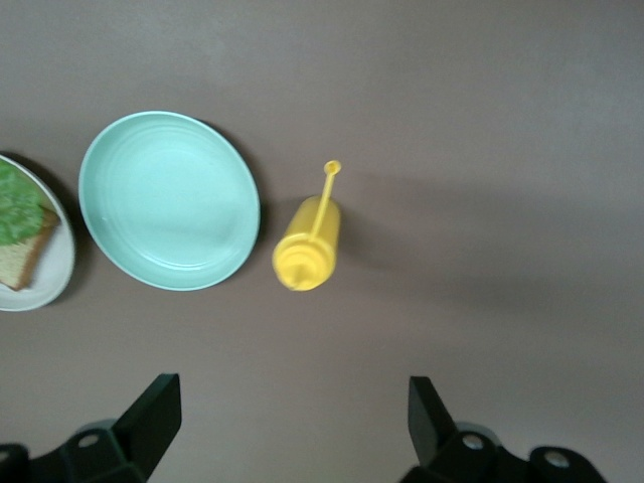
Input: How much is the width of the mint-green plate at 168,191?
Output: 19.9 centimetres
